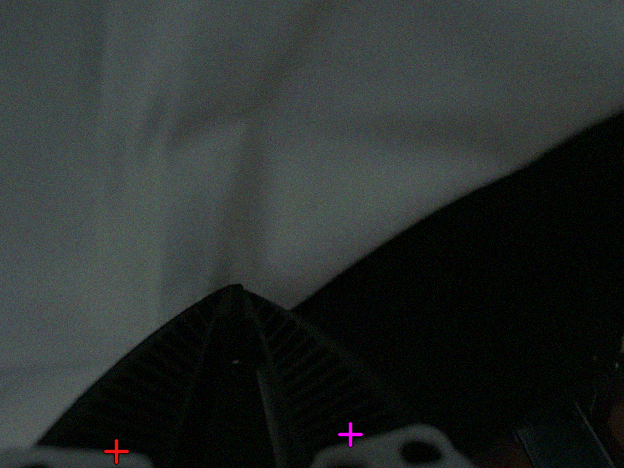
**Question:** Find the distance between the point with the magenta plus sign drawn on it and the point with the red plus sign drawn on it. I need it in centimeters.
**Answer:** 3.8 cm

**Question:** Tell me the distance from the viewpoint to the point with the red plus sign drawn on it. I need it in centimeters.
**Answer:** 7.8 cm

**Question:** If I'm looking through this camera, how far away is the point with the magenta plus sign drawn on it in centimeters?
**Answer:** 8.5 cm

